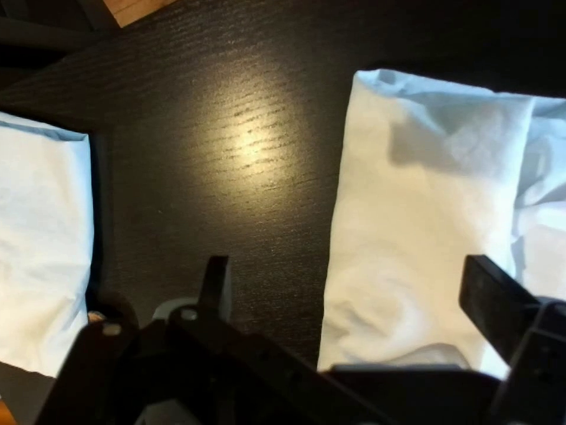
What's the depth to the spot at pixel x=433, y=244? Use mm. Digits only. 255
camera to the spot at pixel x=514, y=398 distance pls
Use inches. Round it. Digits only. 3
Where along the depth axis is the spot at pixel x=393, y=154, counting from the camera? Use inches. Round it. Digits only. 10
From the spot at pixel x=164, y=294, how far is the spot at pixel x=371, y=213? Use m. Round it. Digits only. 0.21
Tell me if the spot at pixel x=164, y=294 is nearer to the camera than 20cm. Nope
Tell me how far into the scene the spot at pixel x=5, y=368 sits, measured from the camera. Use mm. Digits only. 503
